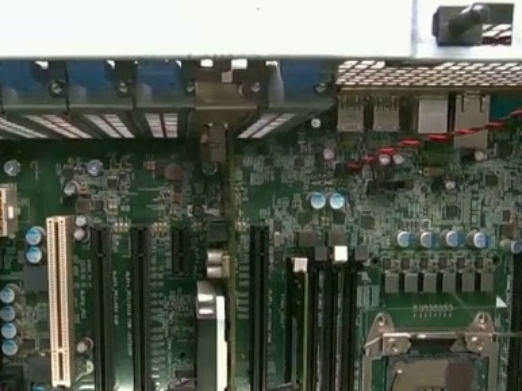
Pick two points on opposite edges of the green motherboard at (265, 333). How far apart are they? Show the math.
Real size ~ 27.1 cm
Endpoints: (4, 353), (511, 315)
Size in pixels = sqrt((511 - 4)**2 + (353 - 315)**2) = 508 px
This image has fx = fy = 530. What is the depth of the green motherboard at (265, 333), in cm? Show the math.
Depth = focal length * real size / size in pixels = 530 * 27.1 / 508 = 28.3 cm
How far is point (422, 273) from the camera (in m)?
0.279
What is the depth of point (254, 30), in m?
0.123
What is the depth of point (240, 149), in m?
0.274
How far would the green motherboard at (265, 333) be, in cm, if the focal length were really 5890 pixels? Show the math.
Depth = focal length * real size / size in pixels = 5890 * 27.1 / 508 = 314.2 cm
